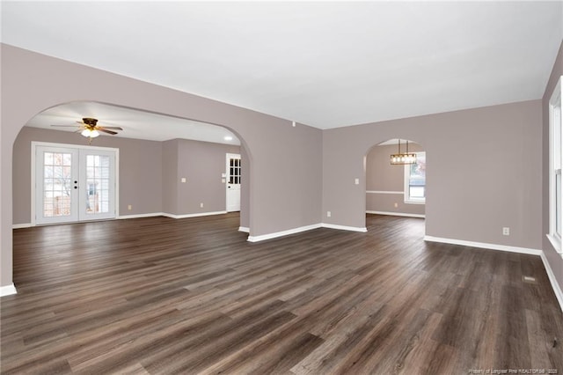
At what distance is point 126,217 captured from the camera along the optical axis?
8312mm

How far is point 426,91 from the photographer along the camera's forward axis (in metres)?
3.98

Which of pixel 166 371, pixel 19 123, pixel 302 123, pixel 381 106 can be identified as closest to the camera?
pixel 166 371

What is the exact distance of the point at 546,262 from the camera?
360cm

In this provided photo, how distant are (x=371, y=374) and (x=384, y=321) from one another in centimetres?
70

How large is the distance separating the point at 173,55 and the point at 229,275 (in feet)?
8.54

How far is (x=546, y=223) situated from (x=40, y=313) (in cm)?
603

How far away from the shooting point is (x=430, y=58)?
295 cm

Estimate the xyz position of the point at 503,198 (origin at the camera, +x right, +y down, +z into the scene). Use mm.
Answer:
(3782, 187, 4574)

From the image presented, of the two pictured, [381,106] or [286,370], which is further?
[381,106]

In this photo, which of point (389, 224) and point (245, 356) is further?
point (389, 224)

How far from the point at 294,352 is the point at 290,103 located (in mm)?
3833

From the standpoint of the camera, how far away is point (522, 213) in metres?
4.41

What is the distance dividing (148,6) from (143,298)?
2599 millimetres

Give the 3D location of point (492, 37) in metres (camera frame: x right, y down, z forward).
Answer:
(1.97, -1.40, 2.51)

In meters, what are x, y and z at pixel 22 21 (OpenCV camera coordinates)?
(-2.23, -1.43, 2.31)

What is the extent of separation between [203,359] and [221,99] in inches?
147

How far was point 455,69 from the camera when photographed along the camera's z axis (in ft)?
10.6

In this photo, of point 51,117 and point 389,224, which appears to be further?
point 389,224

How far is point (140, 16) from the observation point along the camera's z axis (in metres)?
2.23

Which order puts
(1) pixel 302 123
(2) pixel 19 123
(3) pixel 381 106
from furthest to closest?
1. (1) pixel 302 123
2. (3) pixel 381 106
3. (2) pixel 19 123

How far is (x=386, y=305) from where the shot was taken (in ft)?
8.30

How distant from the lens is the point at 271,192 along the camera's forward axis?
5445 mm
